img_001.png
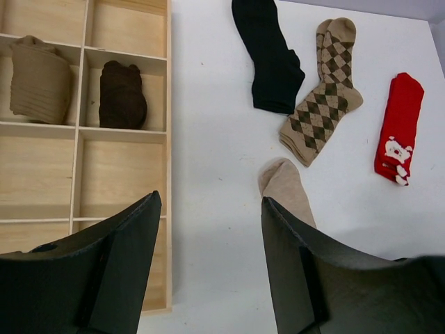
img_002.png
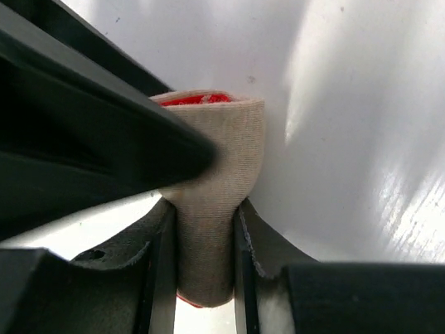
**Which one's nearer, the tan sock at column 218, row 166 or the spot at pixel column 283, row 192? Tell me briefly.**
Should be the tan sock at column 218, row 166.

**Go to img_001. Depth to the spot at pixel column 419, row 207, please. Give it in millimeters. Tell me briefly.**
542 millimetres, roughly.

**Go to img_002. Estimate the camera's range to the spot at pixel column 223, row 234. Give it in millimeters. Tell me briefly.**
Approximately 121 millimetres.

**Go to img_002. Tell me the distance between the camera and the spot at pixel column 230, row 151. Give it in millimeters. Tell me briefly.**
Depth: 110 millimetres.

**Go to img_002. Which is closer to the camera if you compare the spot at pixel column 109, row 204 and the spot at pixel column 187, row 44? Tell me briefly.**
The spot at pixel column 109, row 204, it seems.

